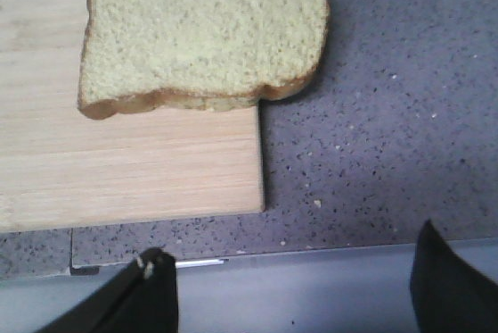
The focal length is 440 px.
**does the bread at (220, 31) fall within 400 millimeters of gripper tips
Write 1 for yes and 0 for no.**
1

